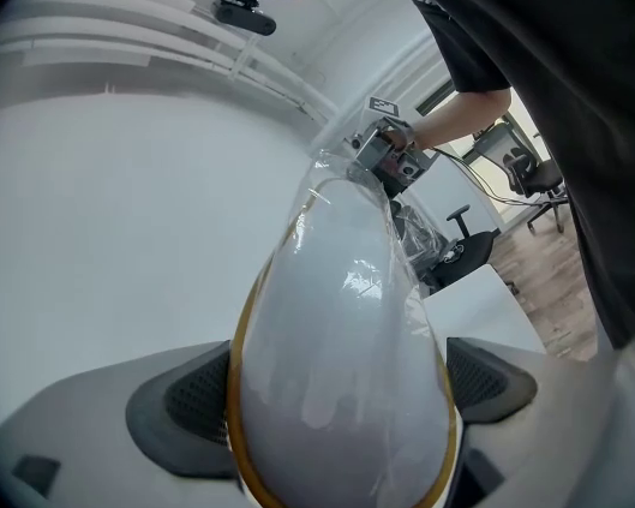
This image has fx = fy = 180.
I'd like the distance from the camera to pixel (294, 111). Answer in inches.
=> That's 84.3 inches.
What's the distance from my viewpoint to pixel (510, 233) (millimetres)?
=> 1271 millimetres.
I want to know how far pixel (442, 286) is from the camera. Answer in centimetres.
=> Its depth is about 112.1 centimetres.
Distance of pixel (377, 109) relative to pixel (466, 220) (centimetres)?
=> They're about 199.8 centimetres apart.
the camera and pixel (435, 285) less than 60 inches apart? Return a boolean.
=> true
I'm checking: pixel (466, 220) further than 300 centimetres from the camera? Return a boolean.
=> false
